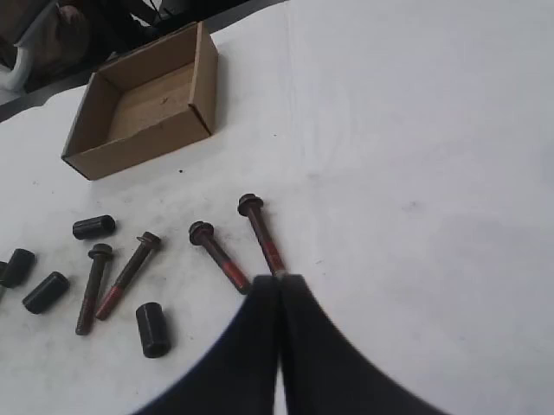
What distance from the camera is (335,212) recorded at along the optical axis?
30.3cm

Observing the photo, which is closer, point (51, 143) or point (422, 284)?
point (422, 284)

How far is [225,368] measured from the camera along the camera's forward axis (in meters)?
0.073

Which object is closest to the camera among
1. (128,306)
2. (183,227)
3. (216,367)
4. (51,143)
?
(216,367)

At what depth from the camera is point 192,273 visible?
323 millimetres

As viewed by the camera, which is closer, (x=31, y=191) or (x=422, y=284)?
(x=422, y=284)

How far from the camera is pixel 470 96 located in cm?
31.8

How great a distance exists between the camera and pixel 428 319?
0.236m

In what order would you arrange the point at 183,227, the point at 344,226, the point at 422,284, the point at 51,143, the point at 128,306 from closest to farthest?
the point at 422,284 < the point at 344,226 < the point at 128,306 < the point at 183,227 < the point at 51,143

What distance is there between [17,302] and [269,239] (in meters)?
0.250

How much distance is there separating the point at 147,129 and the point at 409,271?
0.270 meters

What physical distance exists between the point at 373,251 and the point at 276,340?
0.186 meters

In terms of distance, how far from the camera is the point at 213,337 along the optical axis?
0.282 metres

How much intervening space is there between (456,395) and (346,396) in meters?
0.179

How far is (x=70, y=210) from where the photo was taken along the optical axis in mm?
437

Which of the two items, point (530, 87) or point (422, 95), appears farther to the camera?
point (422, 95)

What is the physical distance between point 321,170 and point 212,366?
0.267m

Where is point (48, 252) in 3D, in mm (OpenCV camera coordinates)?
(-218, 60, 410)

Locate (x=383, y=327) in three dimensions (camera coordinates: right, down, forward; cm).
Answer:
(6.0, 7.9, 24.3)

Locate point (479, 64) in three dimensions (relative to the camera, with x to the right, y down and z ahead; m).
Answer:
(0.158, -0.097, 0.332)

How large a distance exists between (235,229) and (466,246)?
16.5cm

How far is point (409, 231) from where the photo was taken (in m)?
0.272

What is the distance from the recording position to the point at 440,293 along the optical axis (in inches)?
9.49
